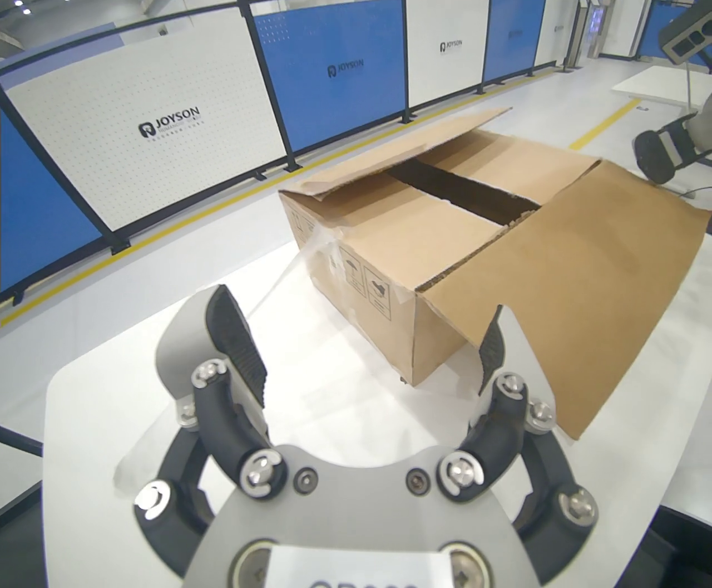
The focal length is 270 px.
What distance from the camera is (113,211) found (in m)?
1.757

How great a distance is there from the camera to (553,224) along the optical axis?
22.4 cm

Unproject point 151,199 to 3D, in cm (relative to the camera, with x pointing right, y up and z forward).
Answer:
(-156.2, 69.4, 187.6)

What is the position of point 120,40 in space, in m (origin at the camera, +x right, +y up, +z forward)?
(-1.410, 1.463, 1.346)

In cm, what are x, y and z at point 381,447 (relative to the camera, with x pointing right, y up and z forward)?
(1.9, -15.9, 27.2)

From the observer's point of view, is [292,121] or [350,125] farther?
[350,125]

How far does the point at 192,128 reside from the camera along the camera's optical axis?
5.967ft

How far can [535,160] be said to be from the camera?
30.8 centimetres

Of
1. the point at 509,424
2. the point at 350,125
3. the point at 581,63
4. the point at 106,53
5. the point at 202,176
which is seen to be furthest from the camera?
the point at 581,63

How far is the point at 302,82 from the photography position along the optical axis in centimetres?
212.0

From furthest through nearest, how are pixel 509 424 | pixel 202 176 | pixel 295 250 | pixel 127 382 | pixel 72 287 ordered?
pixel 202 176
pixel 72 287
pixel 295 250
pixel 127 382
pixel 509 424

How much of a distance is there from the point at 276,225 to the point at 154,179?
0.961 m

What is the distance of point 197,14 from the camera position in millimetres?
1495

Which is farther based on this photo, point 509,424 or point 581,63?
point 581,63

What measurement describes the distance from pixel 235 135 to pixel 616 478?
2600 millimetres

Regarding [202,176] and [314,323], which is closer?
[314,323]

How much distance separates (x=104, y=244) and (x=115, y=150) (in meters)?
0.673

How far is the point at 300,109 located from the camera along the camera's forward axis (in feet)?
7.311

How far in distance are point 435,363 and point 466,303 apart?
0.144 metres

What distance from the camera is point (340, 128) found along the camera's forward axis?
2561 millimetres

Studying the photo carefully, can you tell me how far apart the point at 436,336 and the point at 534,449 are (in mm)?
185

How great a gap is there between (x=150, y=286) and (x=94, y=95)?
1.168 meters

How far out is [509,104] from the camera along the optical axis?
10.252 feet
